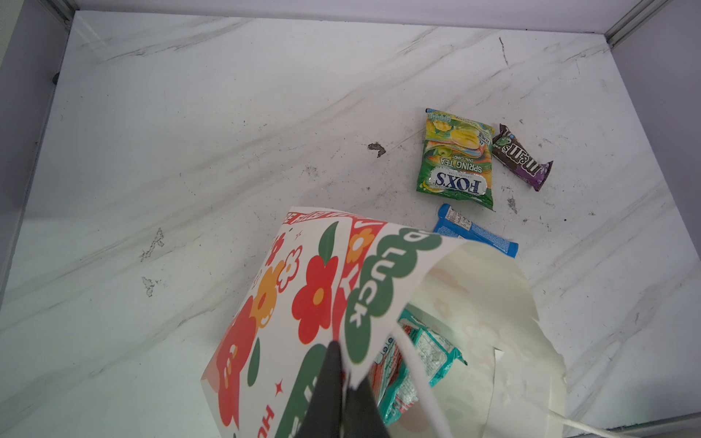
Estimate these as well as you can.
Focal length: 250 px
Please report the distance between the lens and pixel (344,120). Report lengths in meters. 0.444 m
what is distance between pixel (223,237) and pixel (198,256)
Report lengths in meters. 0.041 m
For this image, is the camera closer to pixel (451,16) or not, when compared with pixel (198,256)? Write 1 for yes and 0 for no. 0
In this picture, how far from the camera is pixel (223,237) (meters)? 0.369 m
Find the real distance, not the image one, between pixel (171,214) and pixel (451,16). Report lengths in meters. 0.650 m
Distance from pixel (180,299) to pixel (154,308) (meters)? 0.034 m
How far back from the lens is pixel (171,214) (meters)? 0.370 m
